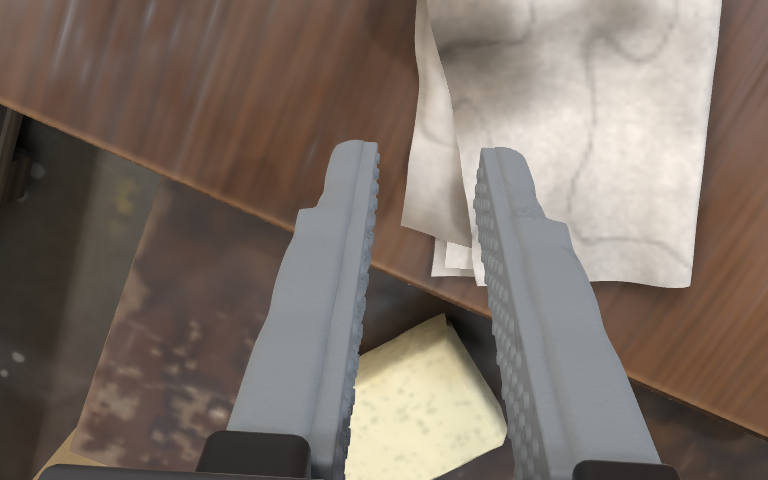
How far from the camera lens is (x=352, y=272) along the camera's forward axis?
0.112m

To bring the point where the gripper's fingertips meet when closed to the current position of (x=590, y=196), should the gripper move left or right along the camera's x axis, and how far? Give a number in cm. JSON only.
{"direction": "right", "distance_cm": 5.3}

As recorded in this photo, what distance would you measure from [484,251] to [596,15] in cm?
7.6

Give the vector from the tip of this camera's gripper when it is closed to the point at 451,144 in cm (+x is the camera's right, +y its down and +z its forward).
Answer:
(0.9, -1.2, 2.9)

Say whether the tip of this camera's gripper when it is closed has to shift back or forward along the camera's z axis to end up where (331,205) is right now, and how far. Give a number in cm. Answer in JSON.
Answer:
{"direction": "back", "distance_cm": 3.6}

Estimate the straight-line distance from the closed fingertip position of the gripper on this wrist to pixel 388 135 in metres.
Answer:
0.038

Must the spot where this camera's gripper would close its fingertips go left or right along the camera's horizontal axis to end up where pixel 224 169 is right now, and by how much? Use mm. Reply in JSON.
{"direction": "left", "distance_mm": 62}

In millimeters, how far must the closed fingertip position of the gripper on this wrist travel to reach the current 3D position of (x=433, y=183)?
36

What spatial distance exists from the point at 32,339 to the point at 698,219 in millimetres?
1226

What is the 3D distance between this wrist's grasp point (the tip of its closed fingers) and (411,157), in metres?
0.034

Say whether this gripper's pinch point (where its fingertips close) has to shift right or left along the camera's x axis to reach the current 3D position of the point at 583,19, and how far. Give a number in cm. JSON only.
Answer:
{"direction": "right", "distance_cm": 4.2}

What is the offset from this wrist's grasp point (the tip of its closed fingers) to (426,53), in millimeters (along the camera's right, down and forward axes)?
(1, -37, 20)

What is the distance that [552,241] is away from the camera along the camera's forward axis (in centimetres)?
12.2

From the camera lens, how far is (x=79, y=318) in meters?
1.149

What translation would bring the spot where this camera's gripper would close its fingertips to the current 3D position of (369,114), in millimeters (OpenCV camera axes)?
(-16, -22, 31)

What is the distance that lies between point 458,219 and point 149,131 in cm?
10.2

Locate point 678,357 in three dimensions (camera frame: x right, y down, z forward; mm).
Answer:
(101, 40, 221)

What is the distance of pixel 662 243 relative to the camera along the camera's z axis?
0.651 ft

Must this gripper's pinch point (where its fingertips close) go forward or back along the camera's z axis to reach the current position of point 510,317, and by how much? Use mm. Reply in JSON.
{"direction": "back", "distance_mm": 58}

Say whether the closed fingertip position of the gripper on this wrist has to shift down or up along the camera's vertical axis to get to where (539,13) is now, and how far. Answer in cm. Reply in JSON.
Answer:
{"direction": "up", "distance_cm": 4.3}
